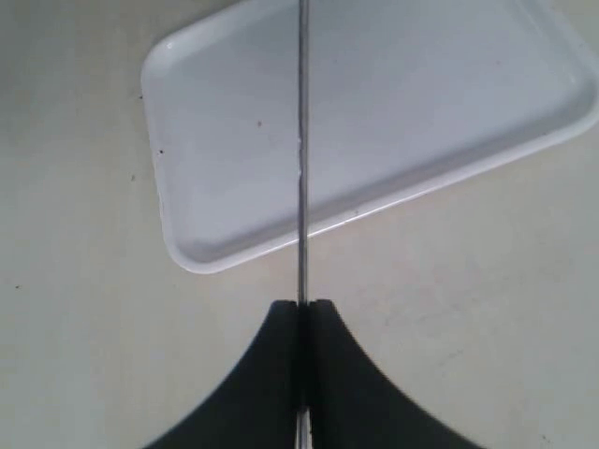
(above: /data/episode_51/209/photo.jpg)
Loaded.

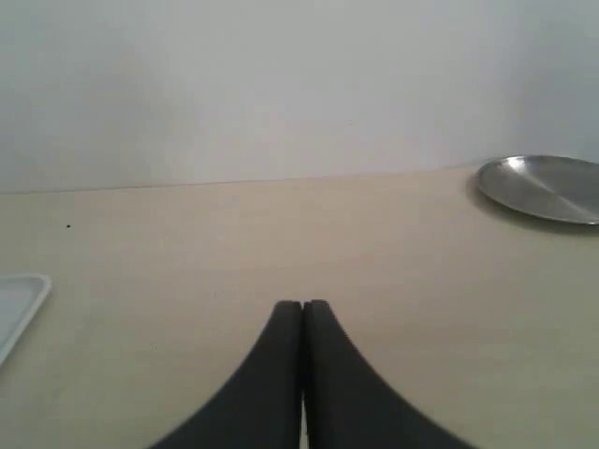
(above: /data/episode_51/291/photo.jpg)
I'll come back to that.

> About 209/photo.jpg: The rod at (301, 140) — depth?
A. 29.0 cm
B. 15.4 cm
A
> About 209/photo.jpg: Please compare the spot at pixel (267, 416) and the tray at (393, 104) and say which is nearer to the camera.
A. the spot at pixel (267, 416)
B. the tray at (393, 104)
A
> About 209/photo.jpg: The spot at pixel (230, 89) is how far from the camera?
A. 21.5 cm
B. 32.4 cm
B
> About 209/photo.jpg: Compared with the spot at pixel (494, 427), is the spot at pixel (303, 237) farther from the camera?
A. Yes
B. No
A
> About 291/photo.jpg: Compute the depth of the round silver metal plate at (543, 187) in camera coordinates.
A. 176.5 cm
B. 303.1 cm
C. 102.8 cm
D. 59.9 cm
D
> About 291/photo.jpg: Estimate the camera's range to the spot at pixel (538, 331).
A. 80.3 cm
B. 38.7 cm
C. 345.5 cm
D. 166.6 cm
B
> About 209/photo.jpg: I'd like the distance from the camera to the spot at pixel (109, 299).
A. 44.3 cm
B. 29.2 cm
B
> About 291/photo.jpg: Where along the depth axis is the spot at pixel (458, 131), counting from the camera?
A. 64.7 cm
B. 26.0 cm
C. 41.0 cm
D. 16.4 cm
A
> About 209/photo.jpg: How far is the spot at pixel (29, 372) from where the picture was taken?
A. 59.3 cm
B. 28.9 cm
B
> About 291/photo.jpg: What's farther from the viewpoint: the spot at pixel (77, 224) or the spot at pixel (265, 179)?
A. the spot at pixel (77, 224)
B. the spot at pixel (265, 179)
B
